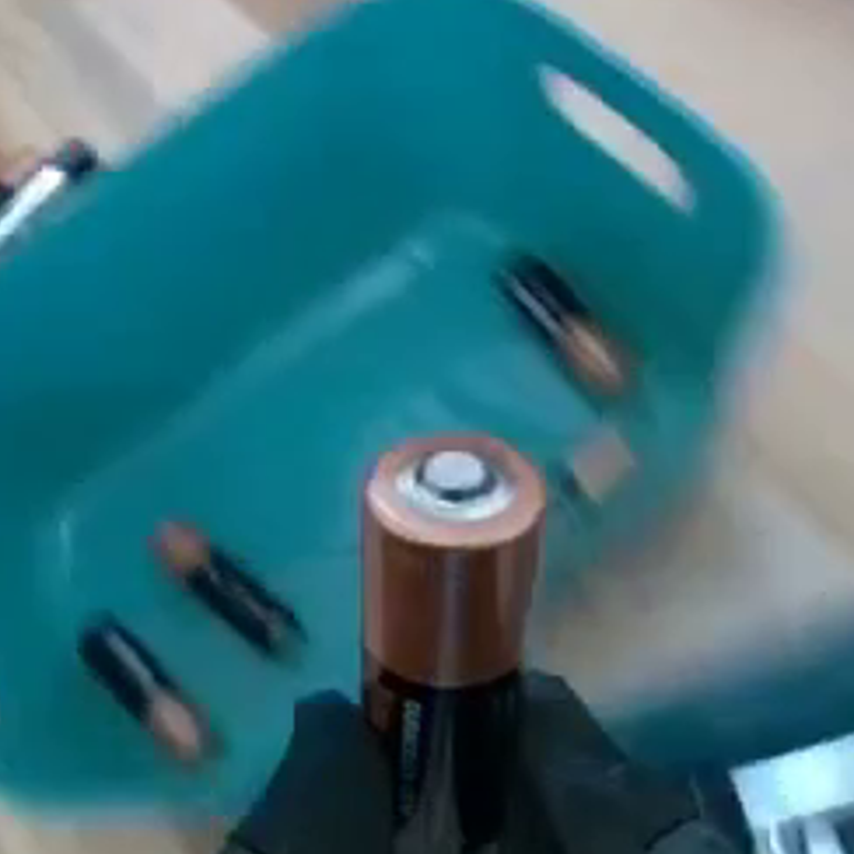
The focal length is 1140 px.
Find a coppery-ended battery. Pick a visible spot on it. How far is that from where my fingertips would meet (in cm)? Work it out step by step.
Where the fingertips would meet: at (387, 756), depth ≈ 10.9 cm
Coppery-ended battery: at (456, 495), depth ≈ 8.9 cm
Ahead = object depth − fingertip depth = 8.9 − 10.9 = -2.0 cm
Right of the fingertips ≈ 0.3 cm
Down from the fingertips ≈ -2.4 cm
Straight-line distance = √(ahead² + right² + down²) = √((-2.0)² + 0.3² + (-2.4)²) = 3.1 cm
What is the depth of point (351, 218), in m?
0.330
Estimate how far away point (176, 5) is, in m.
0.436
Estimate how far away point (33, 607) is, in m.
0.328
